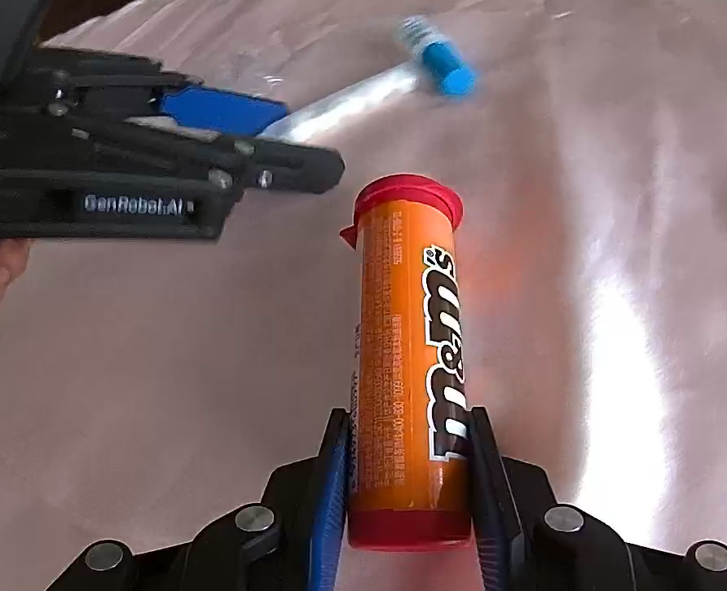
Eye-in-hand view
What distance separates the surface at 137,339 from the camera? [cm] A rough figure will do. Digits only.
17

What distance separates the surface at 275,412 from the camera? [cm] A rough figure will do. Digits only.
14

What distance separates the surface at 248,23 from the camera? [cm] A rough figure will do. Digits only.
31

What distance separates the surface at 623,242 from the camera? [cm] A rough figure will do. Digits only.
14

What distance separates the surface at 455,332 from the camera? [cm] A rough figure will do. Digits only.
12

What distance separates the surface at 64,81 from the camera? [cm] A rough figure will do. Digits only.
15

